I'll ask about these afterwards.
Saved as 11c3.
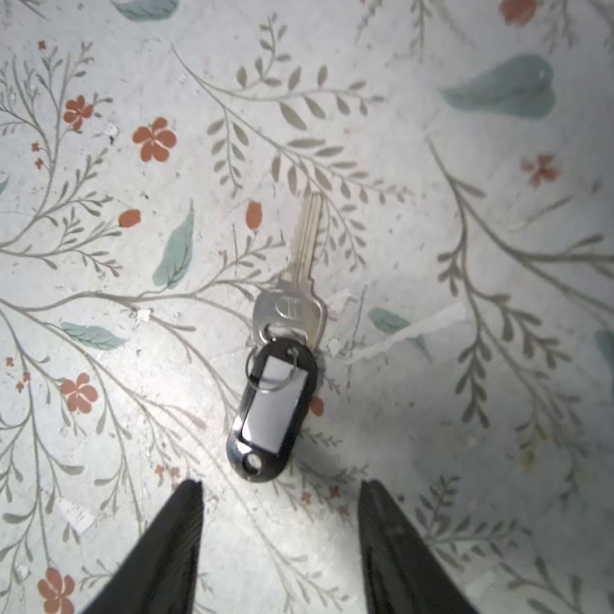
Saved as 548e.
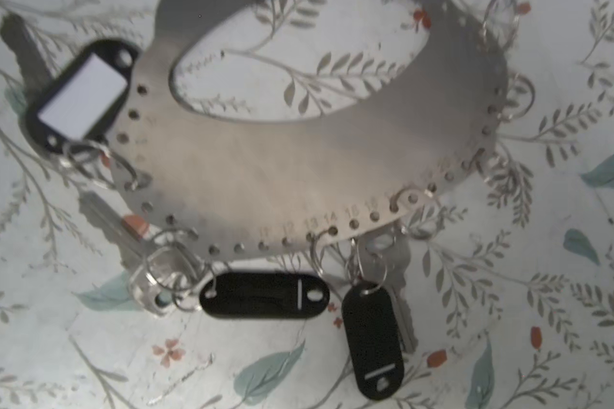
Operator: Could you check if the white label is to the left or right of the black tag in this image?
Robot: Left
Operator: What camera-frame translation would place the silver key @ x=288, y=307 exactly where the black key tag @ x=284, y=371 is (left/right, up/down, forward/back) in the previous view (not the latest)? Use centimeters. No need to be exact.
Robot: Left 0cm, down 2cm and back 0cm
